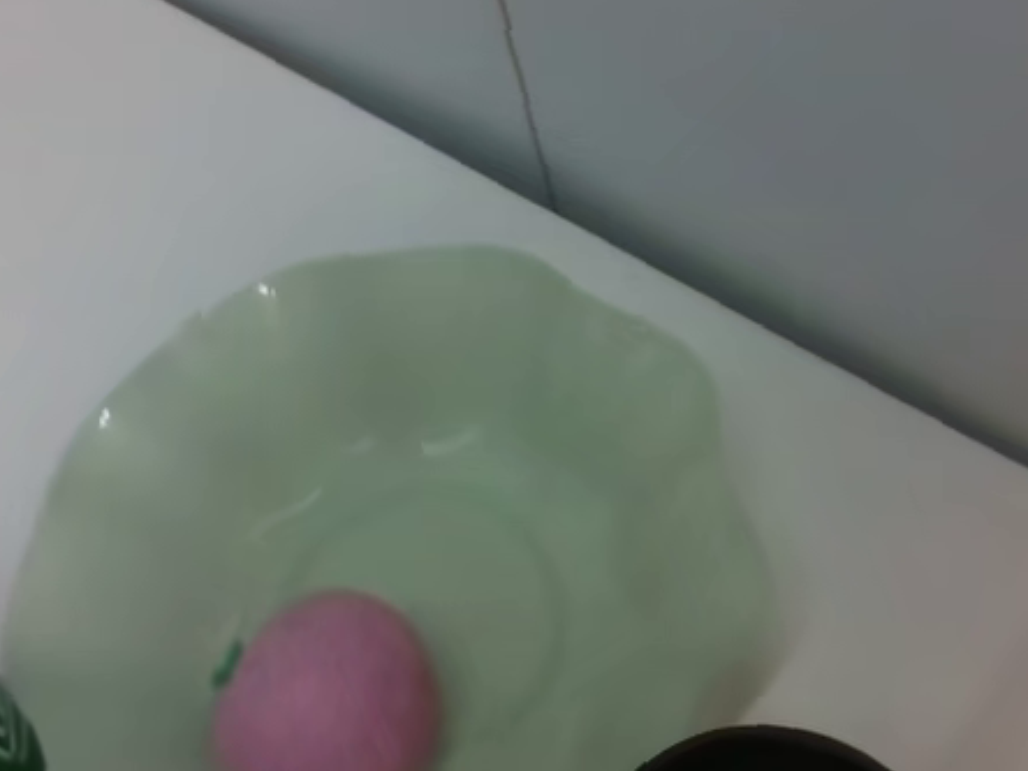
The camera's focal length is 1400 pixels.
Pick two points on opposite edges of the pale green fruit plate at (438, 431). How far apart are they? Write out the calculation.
True size ~ 20.7 cm
Opposite edges: (34, 716), (722, 468)
Size in the image = sqrt((722 - 34)**2 + (716 - 468)**2) = 731 px
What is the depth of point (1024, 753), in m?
0.39
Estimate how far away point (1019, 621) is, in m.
0.41
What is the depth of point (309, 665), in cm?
38.0
